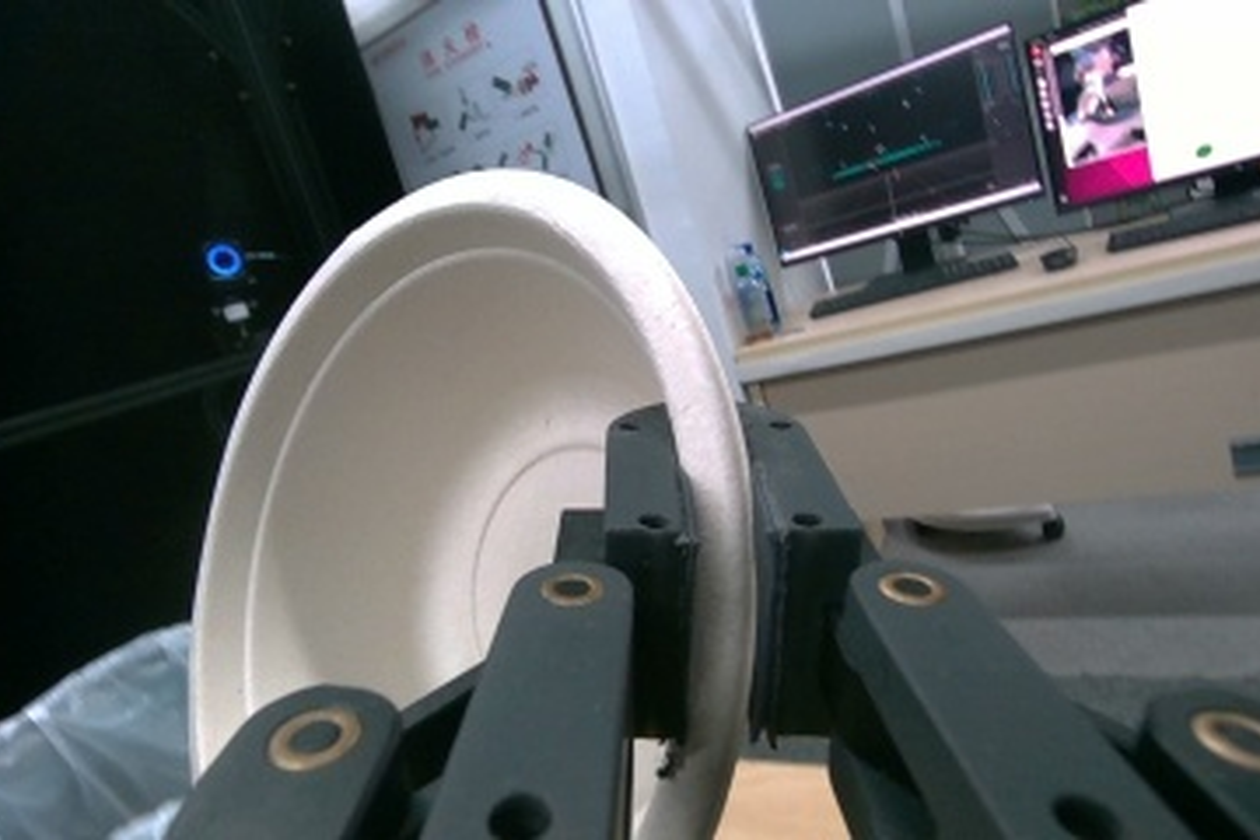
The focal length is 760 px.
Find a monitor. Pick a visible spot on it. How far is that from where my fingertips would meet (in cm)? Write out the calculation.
Where the fingertips would meet: pixel (695, 478), depth ≈ 11.2 cm
Monitor: pixel (908, 148), depth ≈ 169.1 cm
Ahead = object depth - fingertip depth = 169.1 - 11.2 = 157.9 cm
Right of the fingertips ≈ 60.5 cm
Down from the fingertips ≈ -62.0 cm
Distance = √(ahead² + right² + down²) = √(157.9² + 60.5² + (-62.0)²) = 180.1 cm
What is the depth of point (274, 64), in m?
1.554
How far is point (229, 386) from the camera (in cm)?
148.2
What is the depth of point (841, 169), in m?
1.776
